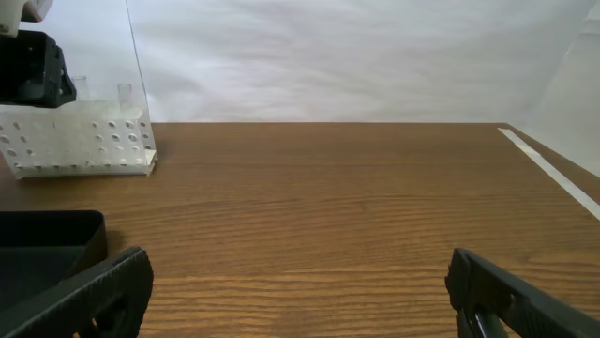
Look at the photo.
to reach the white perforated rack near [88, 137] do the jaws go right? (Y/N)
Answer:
N
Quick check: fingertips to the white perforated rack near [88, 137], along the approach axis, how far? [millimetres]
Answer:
282 millimetres
